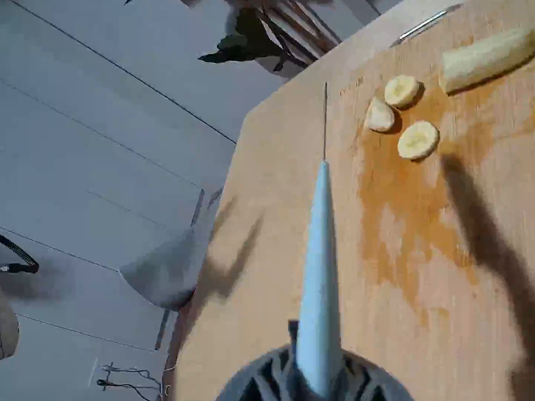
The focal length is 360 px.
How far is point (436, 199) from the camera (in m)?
0.255
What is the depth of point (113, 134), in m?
2.202
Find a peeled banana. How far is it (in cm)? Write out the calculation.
Position in the image: (477, 62)
Endpoints: (482, 39), (496, 75)
Apparent size = sqrt((496 - 482)^2 + (75 - 39)^2) = 39 px
Physical size: about 2.8 cm
Distance = focal length * physical size / apparent size = 360 * 2.8 / 39 = 25.8 cm
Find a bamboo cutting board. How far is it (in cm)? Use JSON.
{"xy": [493, 281], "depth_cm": 20.3}
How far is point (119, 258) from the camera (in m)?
2.130
